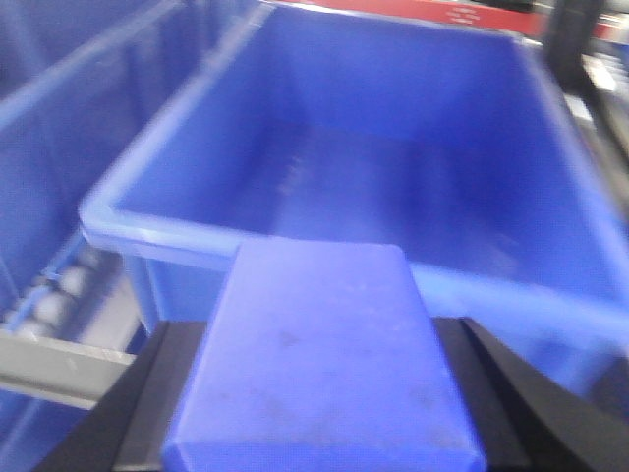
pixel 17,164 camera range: 40.3 centimeters
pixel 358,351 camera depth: 8.1 centimeters
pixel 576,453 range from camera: 6.5 centimeters
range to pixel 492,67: 62.8 centimeters
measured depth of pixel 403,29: 62.6 centimeters
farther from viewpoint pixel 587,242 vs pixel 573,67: pixel 573,67
